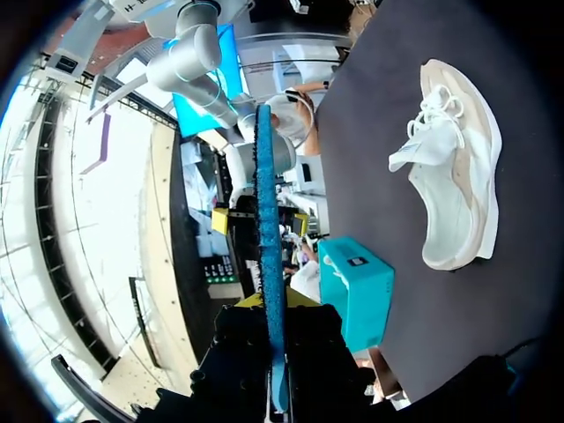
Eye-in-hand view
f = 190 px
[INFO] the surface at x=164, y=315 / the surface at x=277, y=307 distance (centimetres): 621.9
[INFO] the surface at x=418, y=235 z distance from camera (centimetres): 31.5
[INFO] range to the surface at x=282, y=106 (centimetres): 114.3
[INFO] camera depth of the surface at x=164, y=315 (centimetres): 424.3
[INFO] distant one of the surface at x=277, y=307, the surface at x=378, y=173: surface at x=378, y=173
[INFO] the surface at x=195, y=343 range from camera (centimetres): 474.2
